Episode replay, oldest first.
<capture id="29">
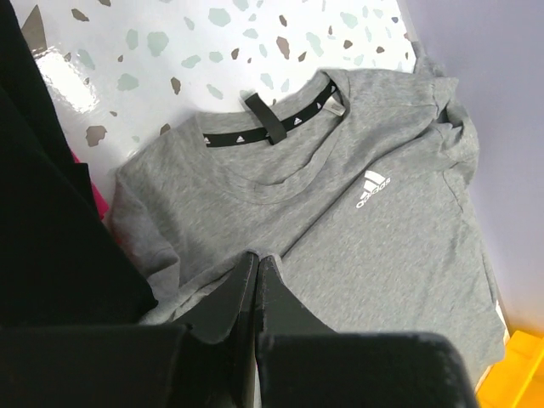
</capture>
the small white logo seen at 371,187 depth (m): 0.38
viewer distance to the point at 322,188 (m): 0.35
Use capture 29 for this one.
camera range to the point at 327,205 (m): 0.37
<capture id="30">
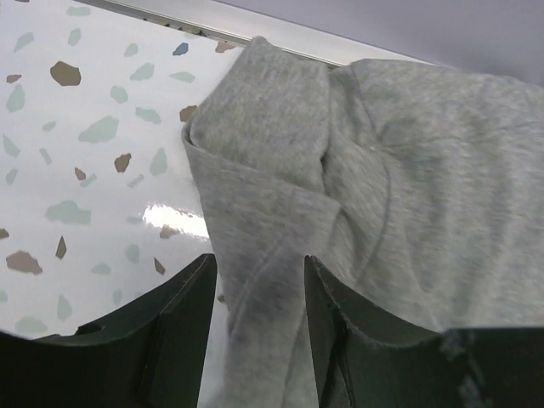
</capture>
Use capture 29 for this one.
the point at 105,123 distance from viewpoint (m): 0.24
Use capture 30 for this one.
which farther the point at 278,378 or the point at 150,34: point at 150,34
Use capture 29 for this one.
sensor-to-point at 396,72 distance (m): 0.38
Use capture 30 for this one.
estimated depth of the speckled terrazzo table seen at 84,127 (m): 0.20
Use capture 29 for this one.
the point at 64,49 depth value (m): 0.22
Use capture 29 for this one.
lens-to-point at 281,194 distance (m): 0.33
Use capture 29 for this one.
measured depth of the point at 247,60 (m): 0.29
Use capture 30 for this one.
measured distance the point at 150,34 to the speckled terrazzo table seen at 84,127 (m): 0.07
